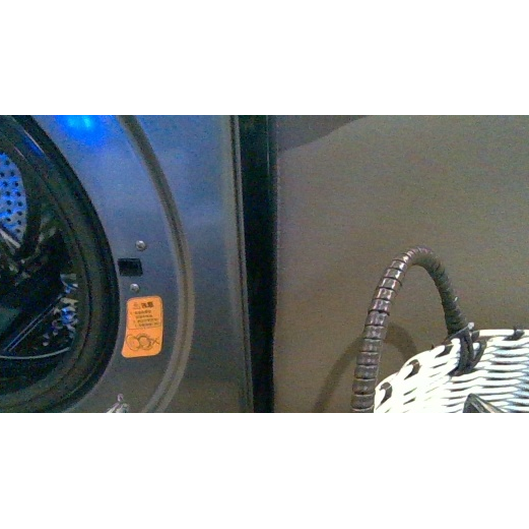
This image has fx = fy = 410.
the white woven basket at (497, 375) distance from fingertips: 29.6 centimetres
